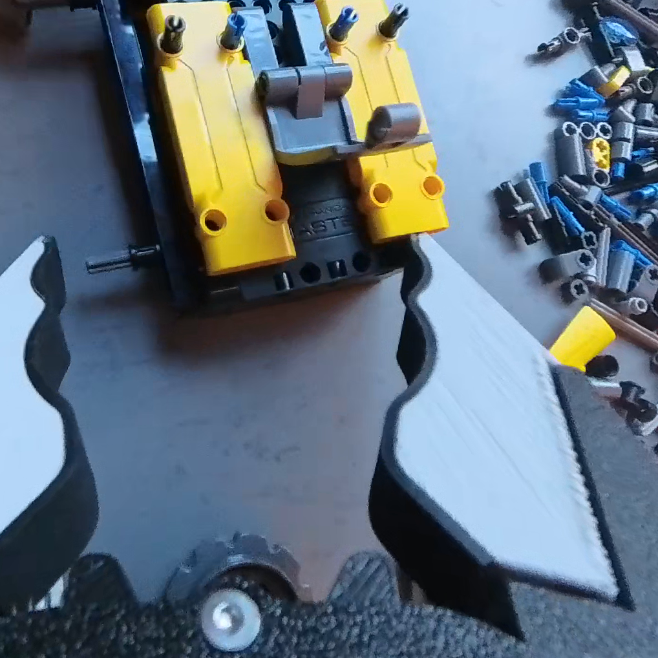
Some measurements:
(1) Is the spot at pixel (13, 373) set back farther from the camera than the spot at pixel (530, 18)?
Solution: No.
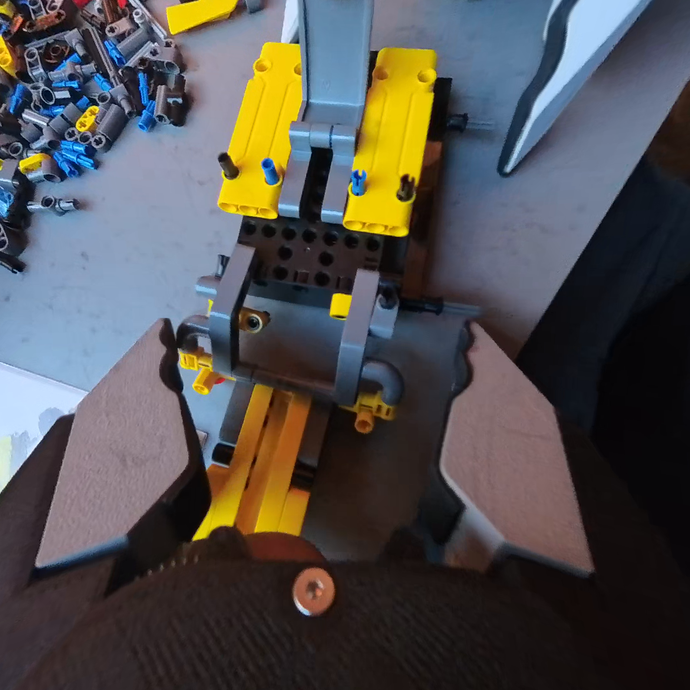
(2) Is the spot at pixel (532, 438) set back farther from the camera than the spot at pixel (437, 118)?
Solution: No.
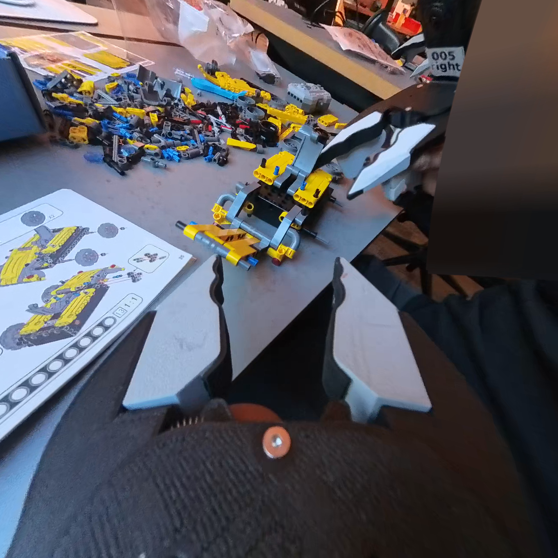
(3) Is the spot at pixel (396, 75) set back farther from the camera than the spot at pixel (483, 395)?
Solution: Yes.
